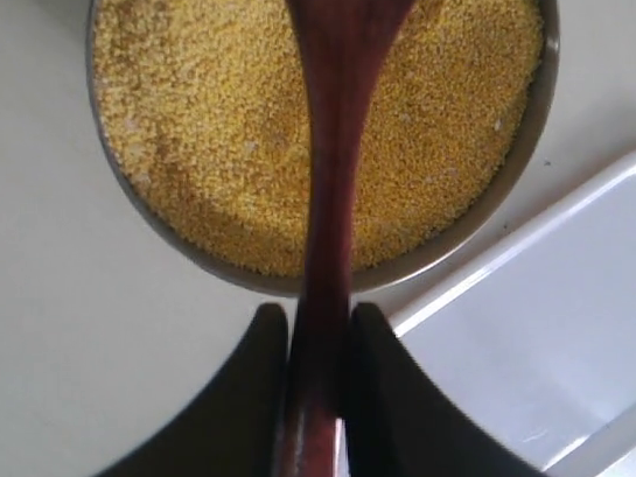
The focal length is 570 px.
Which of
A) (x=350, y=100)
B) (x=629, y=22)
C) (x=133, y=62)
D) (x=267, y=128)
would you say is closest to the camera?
(x=350, y=100)

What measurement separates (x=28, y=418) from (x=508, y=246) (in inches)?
9.52

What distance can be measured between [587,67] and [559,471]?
0.259 meters

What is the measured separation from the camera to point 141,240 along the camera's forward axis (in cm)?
24.9

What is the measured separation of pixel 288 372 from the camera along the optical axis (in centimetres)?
10.4

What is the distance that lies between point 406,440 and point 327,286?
0.037 meters

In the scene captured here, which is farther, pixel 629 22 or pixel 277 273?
pixel 629 22

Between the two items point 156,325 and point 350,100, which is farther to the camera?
point 156,325

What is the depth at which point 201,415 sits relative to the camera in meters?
0.078

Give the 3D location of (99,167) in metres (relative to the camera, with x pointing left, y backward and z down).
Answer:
(0.088, -0.232, -0.029)

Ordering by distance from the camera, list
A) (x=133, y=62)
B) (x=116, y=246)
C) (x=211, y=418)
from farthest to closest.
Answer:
(x=116, y=246) > (x=133, y=62) > (x=211, y=418)

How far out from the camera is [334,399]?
0.345 feet

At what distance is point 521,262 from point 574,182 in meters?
0.051

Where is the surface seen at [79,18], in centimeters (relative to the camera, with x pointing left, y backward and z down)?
(8.8, -20.9, -8.1)

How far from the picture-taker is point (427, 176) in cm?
20.8

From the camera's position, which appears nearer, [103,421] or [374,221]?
[374,221]

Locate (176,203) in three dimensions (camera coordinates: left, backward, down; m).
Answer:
(0.046, -0.187, -0.011)

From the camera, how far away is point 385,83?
0.198m

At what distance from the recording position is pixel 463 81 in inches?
7.74

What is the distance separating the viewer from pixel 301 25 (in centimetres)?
9.8

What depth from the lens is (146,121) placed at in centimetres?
17.2

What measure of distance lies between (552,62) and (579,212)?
14.2cm

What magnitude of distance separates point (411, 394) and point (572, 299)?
0.920ft
